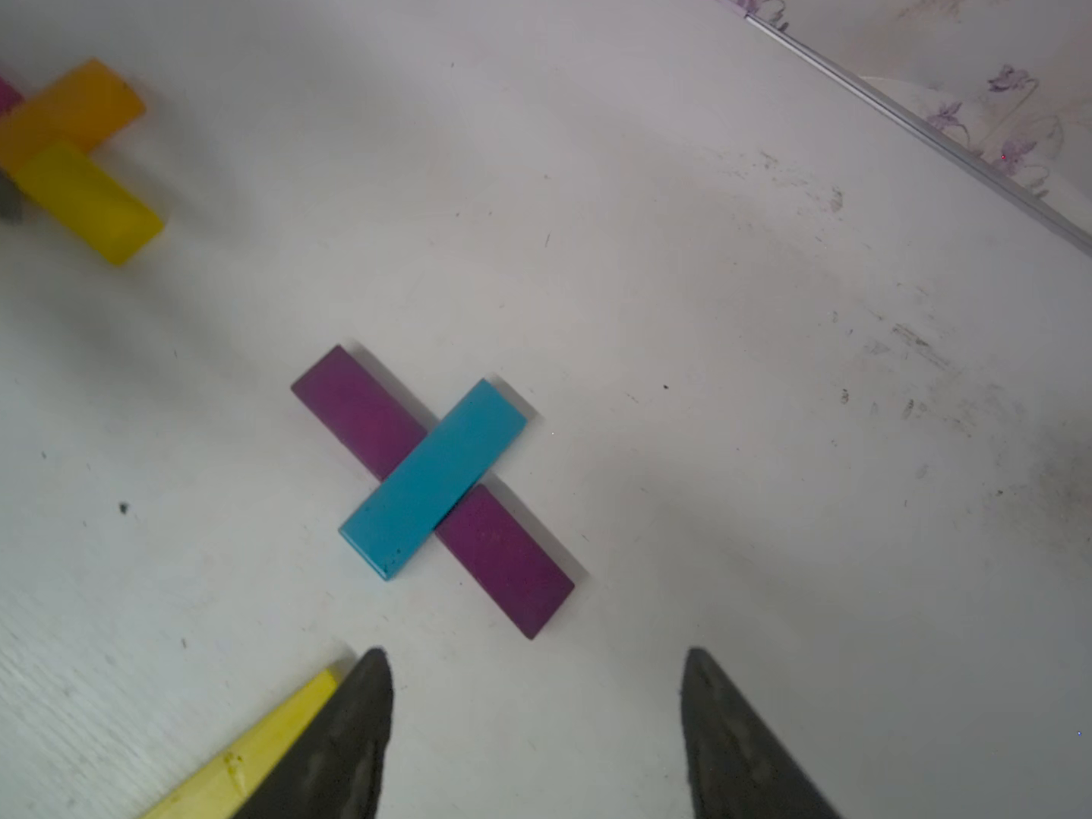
**Question:** How wide should I open the fingers to get around the teal block located at column 433, row 479?
(a) 1.7 in
(b) 1.2 in
**Answer:** (b) 1.2 in

**Question:** Roughly how long would you say the teal block located at column 433, row 479 is?
(a) 2.3 in
(b) 1.5 in
(c) 5.4 in
(d) 3.5 in
**Answer:** (d) 3.5 in

**Question:** Checking: how far is the teal block located at column 433, row 479 from my camera right now?
(a) 37.4 in
(b) 18.4 in
(c) 9.0 in
**Answer:** (c) 9.0 in

**Question:** If you stretched a string from the teal block located at column 433, row 479 straight to the purple block located at column 358, row 406, how long would it be?
(a) 1.9 in
(b) 3.1 in
**Answer:** (a) 1.9 in

